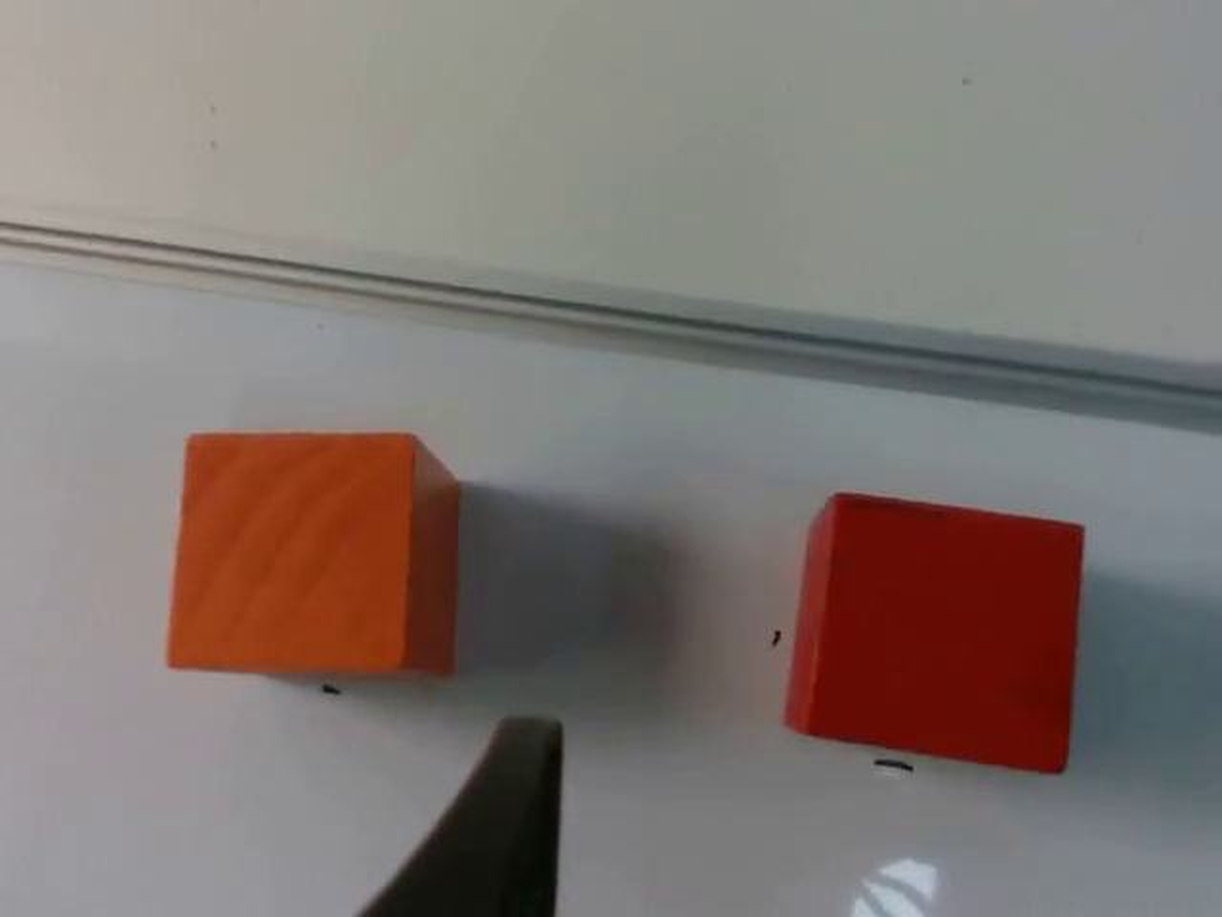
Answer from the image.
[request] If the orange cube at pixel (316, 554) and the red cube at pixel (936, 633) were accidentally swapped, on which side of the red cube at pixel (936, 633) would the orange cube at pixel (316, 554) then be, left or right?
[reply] Right.
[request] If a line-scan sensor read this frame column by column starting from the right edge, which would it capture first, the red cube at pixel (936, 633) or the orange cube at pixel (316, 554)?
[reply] The red cube.
